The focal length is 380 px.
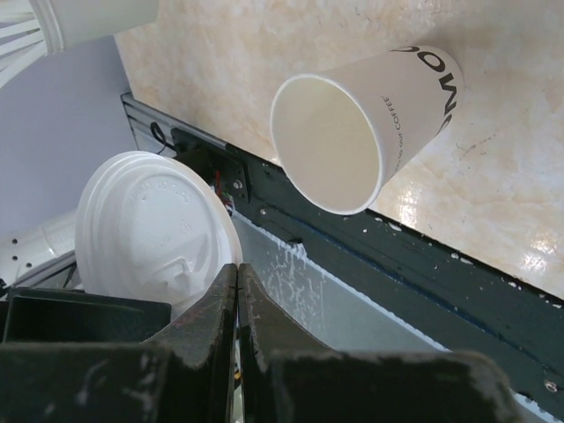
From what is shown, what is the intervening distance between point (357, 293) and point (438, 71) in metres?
0.288

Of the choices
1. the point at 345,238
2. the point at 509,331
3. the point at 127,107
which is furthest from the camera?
the point at 127,107

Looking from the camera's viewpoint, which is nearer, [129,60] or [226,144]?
[226,144]

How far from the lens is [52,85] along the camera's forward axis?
66.1 cm

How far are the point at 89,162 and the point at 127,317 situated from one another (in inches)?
27.63

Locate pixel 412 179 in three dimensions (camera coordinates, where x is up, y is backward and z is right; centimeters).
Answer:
(2.7, -33.3, 11.0)

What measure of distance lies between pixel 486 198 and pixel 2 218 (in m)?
0.791

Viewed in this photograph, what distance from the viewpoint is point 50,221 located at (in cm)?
48.1

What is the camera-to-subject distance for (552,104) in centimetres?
23.4

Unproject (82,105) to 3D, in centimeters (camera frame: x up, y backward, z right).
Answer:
(20.7, -70.9, -38.9)

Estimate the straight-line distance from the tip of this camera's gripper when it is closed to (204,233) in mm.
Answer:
45

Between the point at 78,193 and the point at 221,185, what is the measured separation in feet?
1.246

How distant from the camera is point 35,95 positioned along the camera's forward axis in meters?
0.647

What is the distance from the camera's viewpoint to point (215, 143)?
55.4cm

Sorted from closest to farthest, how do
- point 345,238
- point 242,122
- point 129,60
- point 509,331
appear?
point 509,331, point 345,238, point 242,122, point 129,60

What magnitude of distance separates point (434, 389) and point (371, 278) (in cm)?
41.2

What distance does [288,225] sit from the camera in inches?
19.94

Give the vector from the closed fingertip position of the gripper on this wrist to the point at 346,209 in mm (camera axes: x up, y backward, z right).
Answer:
(23, -91, 56)

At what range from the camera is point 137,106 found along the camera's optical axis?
2.367 feet

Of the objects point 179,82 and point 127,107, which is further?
point 127,107

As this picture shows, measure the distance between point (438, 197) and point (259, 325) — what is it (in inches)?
10.84

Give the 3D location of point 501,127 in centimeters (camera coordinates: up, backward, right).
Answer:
(5.5, -26.0, 14.2)

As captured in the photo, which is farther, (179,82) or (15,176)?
(15,176)

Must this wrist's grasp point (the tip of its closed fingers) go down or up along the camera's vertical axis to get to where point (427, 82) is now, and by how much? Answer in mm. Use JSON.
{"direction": "up", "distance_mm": 99}

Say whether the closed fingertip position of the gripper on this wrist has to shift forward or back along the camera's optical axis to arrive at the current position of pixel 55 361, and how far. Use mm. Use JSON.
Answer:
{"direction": "back", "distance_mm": 117}

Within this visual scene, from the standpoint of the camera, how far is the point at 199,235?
0.186 metres

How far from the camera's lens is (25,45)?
0.443m
